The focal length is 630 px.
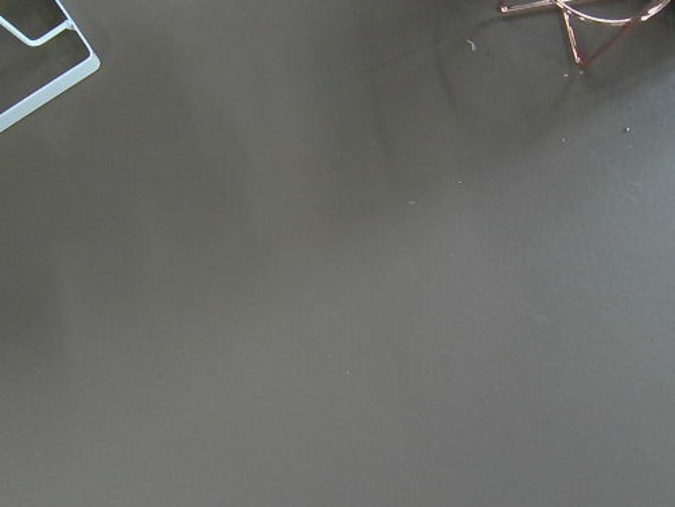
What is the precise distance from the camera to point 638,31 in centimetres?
39.9

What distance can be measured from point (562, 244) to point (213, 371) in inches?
8.67

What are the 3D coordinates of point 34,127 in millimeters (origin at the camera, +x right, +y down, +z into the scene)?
(-181, -76, 370)

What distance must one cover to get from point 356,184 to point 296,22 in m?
0.108

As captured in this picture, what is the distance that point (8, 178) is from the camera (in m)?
0.365

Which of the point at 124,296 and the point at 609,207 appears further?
the point at 609,207

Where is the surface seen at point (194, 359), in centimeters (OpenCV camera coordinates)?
(-8.3, 6.2, 35.8)

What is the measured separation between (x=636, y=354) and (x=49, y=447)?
1.132 feet

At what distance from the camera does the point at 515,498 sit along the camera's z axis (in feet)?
1.179

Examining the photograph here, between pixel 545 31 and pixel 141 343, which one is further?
pixel 545 31

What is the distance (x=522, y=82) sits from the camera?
1.281 ft

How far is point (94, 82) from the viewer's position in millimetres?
375

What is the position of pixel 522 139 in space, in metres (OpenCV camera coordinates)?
(0.112, -0.069, 0.386)

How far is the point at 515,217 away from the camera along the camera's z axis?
380 mm

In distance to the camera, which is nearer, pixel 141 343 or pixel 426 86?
pixel 141 343

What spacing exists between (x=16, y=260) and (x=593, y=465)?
0.356 meters

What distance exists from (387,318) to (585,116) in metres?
0.173

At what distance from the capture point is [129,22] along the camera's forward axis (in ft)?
1.249

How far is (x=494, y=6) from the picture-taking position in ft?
1.297

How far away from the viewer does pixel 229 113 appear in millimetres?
377

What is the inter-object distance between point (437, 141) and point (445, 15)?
0.264 ft
